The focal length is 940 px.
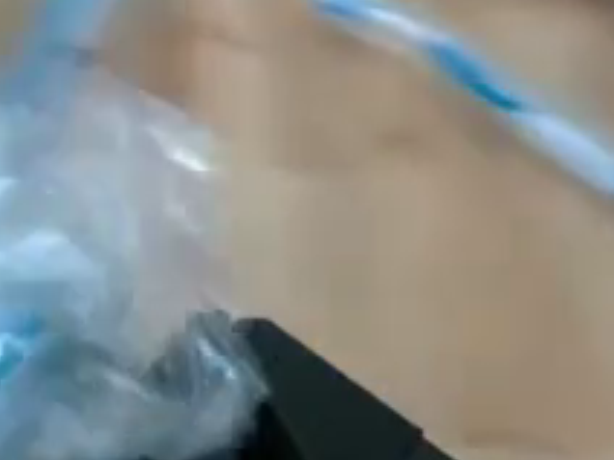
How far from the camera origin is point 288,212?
0.34 meters

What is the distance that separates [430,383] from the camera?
28.5cm

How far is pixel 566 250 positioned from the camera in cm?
33.4

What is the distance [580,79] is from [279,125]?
0.437 ft

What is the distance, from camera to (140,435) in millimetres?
74

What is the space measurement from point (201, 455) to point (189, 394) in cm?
1.2

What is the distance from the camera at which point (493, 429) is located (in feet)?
0.90

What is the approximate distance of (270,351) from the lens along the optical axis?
0.10 metres

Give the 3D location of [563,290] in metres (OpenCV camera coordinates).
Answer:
(0.080, 0.019, 0.319)

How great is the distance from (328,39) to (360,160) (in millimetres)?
91

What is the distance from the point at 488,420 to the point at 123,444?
21.6 cm

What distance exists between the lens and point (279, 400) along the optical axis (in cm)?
8.5

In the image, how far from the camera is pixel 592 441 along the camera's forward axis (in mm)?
275

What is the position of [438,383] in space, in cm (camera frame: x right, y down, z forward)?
(3.7, 4.4, 28.6)

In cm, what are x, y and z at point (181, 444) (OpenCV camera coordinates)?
(-1.0, 1.7, 7.4)

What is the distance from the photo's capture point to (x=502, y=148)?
0.38 m
